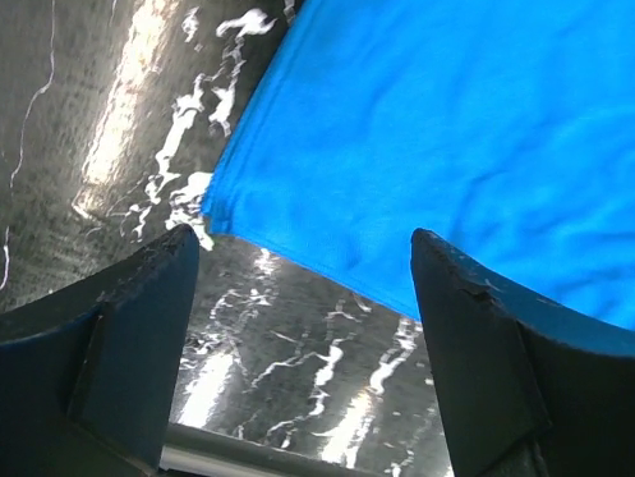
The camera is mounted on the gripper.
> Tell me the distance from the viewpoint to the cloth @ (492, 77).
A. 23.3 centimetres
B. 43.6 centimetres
A.
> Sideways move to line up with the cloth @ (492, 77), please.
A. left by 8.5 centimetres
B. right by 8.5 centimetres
B.
